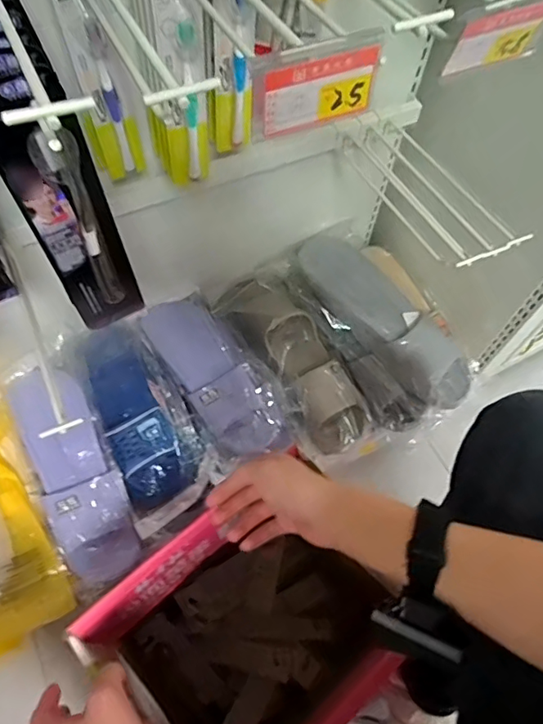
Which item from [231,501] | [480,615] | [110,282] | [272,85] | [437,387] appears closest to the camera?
[272,85]

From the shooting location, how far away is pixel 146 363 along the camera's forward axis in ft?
2.827

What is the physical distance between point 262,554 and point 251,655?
15.3 cm

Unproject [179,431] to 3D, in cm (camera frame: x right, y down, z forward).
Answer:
(-14.7, 11.1, 82.3)

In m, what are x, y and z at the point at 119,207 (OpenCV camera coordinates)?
(-0.236, -0.240, 0.801)

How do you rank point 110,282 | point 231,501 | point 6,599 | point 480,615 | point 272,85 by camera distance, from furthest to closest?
point 6,599, point 231,501, point 110,282, point 480,615, point 272,85

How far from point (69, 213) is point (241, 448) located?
21.54 inches

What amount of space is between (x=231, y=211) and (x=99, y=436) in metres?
0.440

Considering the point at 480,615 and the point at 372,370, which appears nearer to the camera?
the point at 480,615

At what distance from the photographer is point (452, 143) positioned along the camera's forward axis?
0.900 m

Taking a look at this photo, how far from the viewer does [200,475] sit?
812mm

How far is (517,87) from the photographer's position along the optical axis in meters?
0.745

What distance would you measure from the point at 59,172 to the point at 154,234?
0.542 meters

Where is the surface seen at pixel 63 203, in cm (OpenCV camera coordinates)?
(-14.8, -11.3, 36.7)

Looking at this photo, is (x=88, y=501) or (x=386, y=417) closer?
(x=88, y=501)

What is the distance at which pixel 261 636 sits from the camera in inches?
32.97

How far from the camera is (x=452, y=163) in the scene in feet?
3.053

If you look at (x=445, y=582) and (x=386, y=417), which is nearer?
(x=445, y=582)

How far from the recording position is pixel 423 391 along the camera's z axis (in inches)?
34.03

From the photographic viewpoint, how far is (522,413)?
46.6 centimetres

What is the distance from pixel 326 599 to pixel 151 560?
1.423 ft

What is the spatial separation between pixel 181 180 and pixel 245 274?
397mm

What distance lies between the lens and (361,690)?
50.3 centimetres
